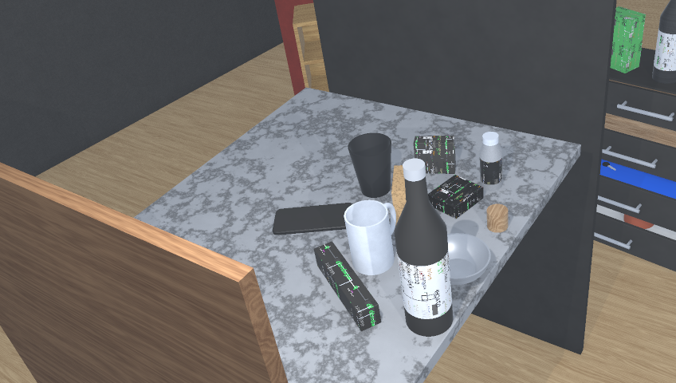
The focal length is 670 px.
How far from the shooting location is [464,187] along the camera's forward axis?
130.1cm

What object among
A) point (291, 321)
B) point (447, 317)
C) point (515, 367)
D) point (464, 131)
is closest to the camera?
point (447, 317)

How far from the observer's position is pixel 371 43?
1.73 m

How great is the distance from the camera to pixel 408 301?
1.03 metres

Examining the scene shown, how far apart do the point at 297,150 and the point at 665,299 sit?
1251 mm

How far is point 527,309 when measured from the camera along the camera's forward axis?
6.361 ft

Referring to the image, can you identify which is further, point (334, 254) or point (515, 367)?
point (515, 367)

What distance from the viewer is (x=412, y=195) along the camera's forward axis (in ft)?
3.03

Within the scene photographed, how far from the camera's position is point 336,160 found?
4.909 feet

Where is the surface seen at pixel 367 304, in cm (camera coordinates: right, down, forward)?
(4.6, 17.9, 107.1)

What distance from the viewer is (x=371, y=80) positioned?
1795mm

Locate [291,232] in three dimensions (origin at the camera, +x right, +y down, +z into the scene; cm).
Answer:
(-9.0, 8.0, 130.8)

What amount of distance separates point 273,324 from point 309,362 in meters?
0.11

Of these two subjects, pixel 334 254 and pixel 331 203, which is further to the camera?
pixel 331 203

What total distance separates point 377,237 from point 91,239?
524 mm

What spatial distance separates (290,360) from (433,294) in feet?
0.82

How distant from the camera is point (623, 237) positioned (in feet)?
6.61
